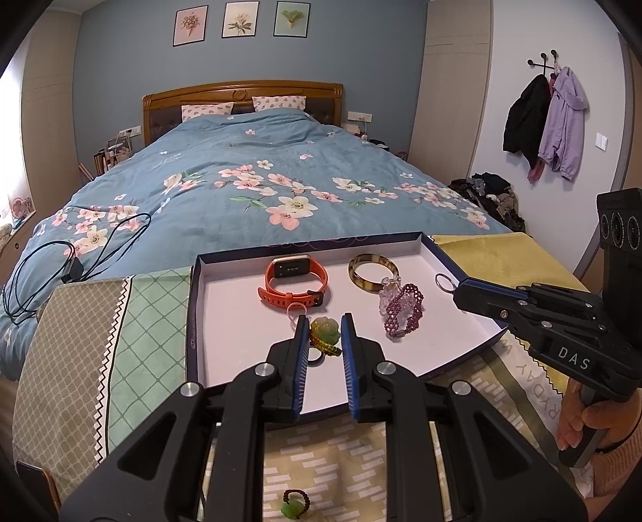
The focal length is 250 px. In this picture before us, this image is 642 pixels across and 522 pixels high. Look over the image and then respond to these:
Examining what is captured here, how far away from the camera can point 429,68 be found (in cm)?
175.7

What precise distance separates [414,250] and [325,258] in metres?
0.13

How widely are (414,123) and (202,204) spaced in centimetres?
252.8

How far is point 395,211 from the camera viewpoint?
25.35 inches

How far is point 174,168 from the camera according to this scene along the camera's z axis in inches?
29.06

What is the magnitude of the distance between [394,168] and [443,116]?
4.689 feet

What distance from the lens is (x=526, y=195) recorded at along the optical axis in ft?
4.01

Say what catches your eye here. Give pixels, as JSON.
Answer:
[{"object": "green jade pendant bracelet", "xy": [326, 335]}]

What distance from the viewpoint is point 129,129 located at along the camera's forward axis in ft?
4.90

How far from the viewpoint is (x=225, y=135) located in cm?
119.3

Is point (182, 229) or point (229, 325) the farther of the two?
point (182, 229)

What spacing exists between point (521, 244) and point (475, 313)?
1.422 feet

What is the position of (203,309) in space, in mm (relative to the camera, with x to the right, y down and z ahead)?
(-121, 51, 225)

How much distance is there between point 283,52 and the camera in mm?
1557

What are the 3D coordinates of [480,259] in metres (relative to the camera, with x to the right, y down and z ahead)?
(0.256, 0.002, 0.345)

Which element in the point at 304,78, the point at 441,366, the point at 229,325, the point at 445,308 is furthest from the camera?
the point at 304,78

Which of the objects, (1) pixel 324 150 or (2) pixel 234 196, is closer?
(2) pixel 234 196

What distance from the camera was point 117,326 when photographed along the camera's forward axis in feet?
0.60
